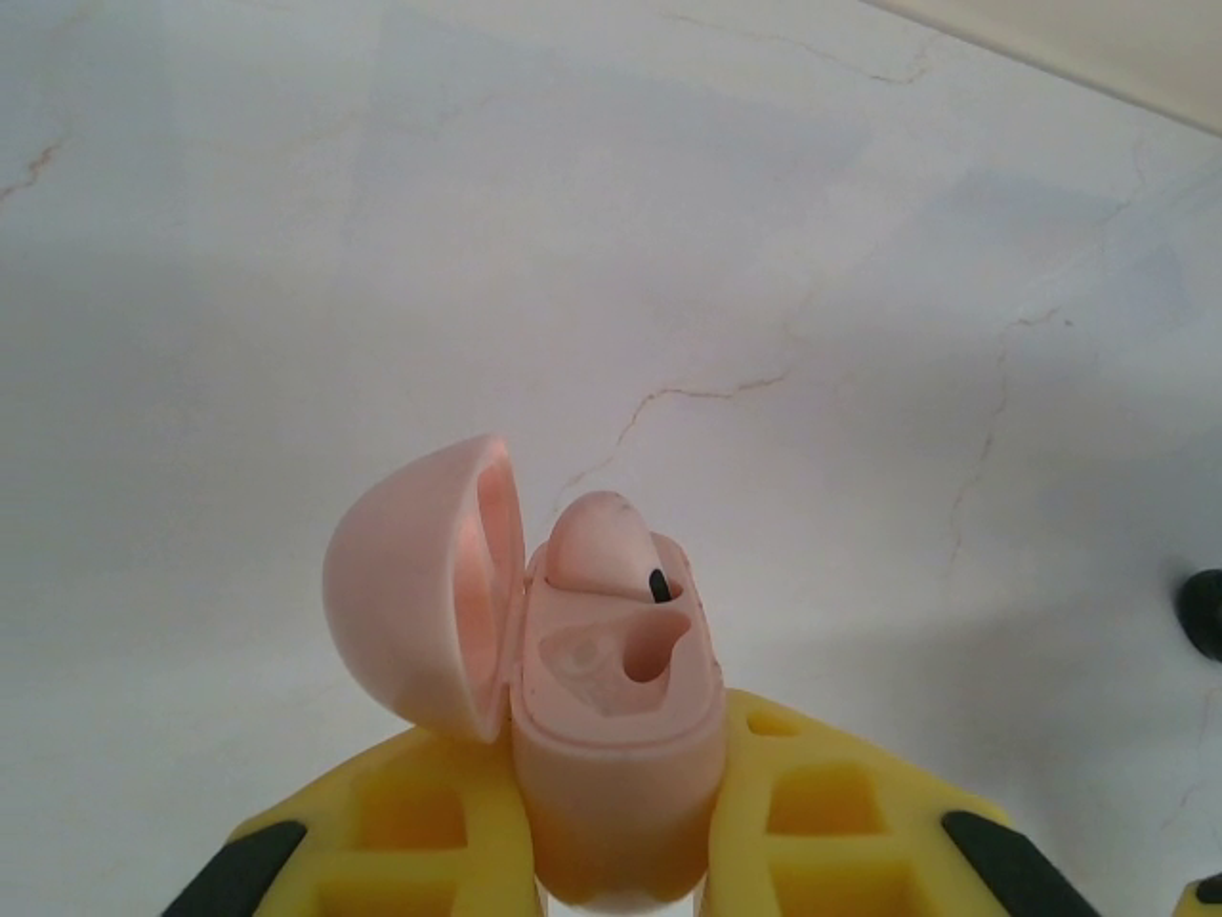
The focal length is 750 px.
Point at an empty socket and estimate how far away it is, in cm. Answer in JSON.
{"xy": [650, 658], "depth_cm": 8.0}
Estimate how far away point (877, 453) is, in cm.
33.1
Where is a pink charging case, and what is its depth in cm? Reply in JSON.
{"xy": [615, 736], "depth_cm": 6.3}
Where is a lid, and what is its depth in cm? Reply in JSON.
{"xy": [411, 606], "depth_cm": 6.4}
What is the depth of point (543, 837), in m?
0.067
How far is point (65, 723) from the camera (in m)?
0.180
